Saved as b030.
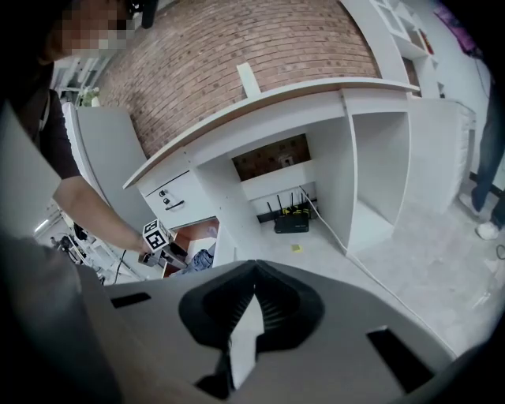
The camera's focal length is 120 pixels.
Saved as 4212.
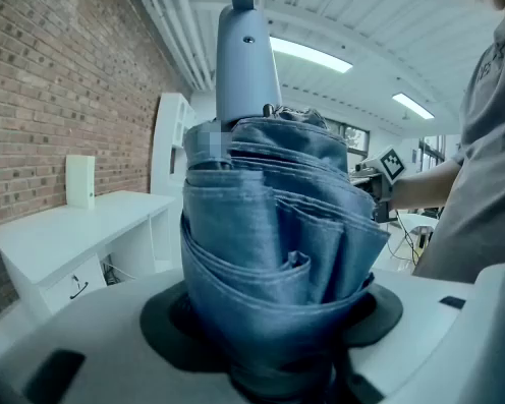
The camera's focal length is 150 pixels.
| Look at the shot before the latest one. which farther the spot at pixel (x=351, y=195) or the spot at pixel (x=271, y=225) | the spot at pixel (x=271, y=225) |
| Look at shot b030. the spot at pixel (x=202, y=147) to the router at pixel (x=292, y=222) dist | 30.8 inches |
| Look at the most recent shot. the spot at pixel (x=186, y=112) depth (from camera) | 77.1 inches |
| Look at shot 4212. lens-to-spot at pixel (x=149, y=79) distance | 50.4 inches |
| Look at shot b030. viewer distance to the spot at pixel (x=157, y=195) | 16.4 inches |
